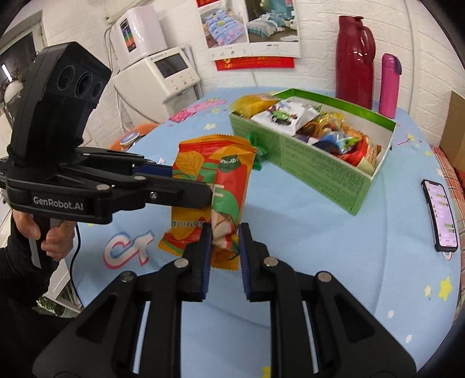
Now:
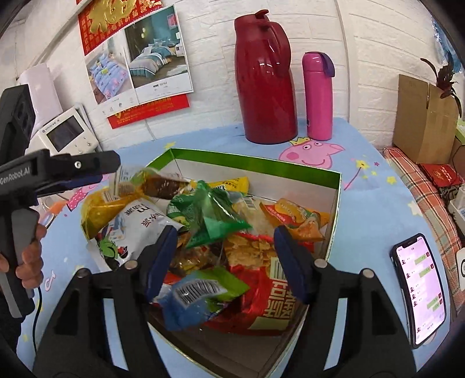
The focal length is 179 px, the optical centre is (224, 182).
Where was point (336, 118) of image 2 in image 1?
[399, 108]
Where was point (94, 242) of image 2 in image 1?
[261, 114]
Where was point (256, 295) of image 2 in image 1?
[361, 145]
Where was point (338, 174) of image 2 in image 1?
[394, 123]
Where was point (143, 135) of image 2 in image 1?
[246, 81]
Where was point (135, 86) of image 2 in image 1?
[250, 41]
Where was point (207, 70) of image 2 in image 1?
[312, 45]
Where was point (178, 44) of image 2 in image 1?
[293, 20]
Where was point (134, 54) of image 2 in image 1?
[253, 16]
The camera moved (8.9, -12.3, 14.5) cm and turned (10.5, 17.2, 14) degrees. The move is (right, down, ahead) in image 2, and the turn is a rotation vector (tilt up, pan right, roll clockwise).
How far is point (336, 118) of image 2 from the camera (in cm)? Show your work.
In image 1: (399, 108)
Lens distortion: too large to triangulate
Depth by eye ≈ 43.4 cm
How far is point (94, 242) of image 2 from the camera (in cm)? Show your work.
In image 1: (261, 114)
Lens distortion: too large to triangulate
Depth by eye ≈ 14.4 cm
